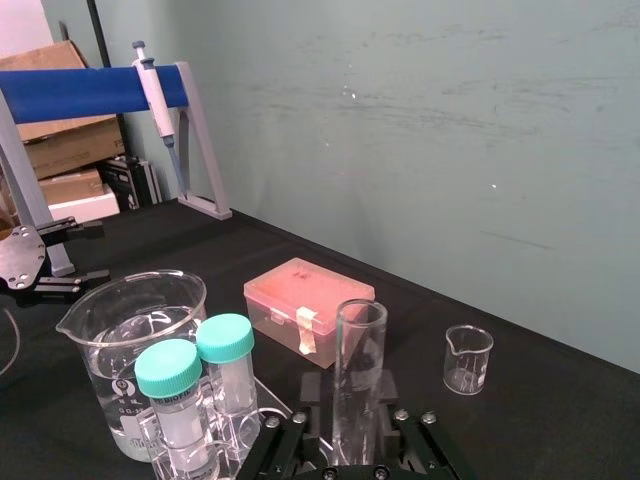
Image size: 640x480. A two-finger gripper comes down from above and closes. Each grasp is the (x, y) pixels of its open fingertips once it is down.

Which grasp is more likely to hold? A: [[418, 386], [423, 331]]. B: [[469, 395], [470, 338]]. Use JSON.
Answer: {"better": "B", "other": "misses"}

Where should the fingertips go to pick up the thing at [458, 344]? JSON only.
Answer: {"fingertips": [[431, 356], [501, 372]]}

